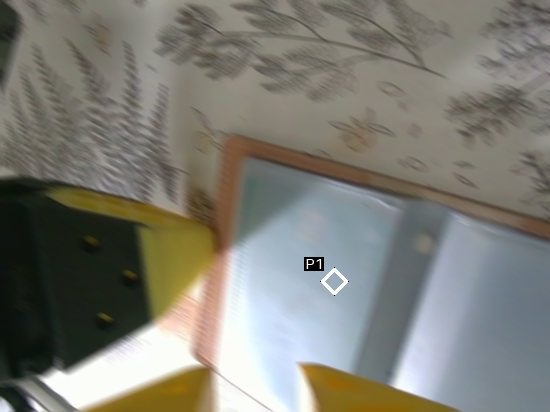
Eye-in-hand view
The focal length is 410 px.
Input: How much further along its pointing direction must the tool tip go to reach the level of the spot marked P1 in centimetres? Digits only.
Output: 4.5
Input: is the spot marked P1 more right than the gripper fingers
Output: Yes
